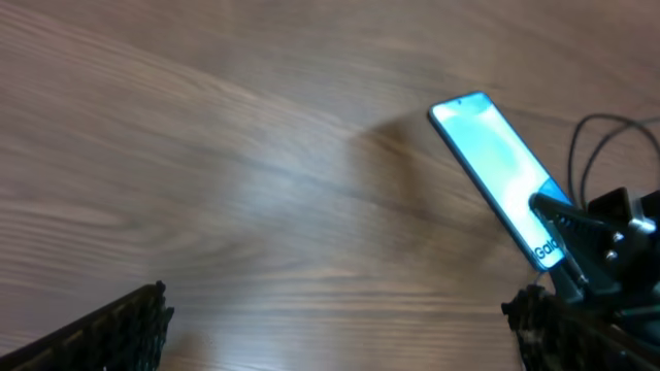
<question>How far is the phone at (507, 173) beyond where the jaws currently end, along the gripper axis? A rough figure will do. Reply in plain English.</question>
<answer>About 18 cm, forward only.</answer>
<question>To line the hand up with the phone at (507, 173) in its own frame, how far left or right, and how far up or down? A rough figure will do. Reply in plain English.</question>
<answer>You'd move 15 cm to the right and 4 cm down.</answer>
